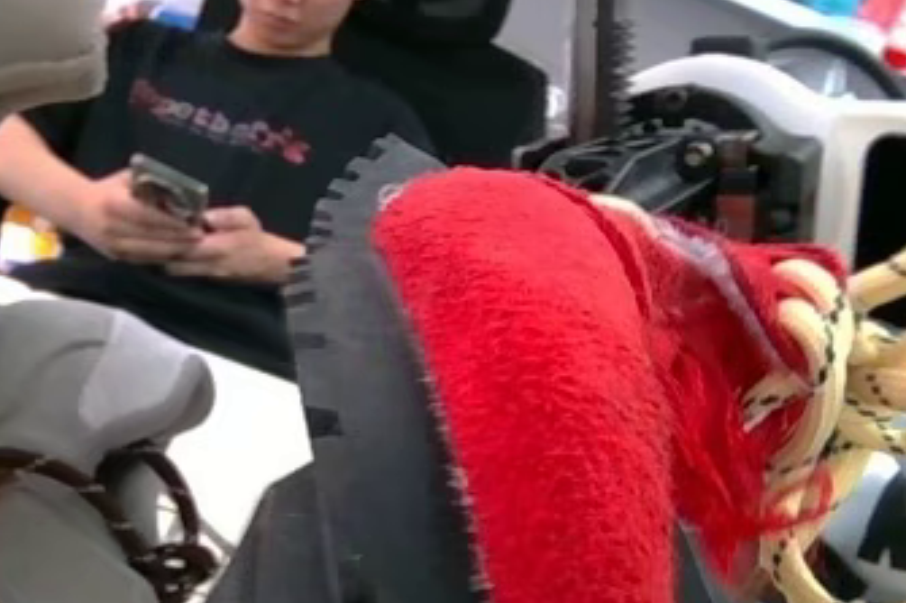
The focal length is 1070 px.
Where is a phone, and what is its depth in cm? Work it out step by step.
Pixel: (160, 187)
Opposite edges: (131, 173), (208, 207)
Size in the image = √((208 - 131)² + (207 - 173)²) = 84 px
Physical size ≈ 8.0 cm
Distance from the camera = focal length · physical size / size in the image = 1070 · 8.0 / 84 = 101.9 cm
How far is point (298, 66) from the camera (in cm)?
131.7
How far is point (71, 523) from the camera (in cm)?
22.7
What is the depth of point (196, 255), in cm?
110.5
